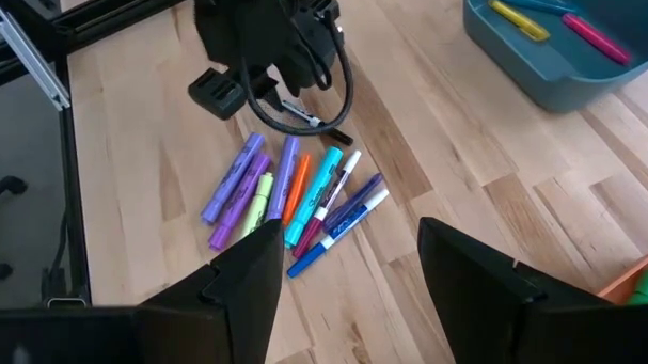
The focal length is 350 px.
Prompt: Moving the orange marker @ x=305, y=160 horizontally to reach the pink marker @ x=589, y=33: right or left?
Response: right

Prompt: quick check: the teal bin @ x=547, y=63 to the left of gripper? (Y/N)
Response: N

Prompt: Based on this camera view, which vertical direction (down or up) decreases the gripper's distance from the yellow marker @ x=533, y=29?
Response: up

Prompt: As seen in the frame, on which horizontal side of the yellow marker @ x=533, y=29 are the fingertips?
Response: left

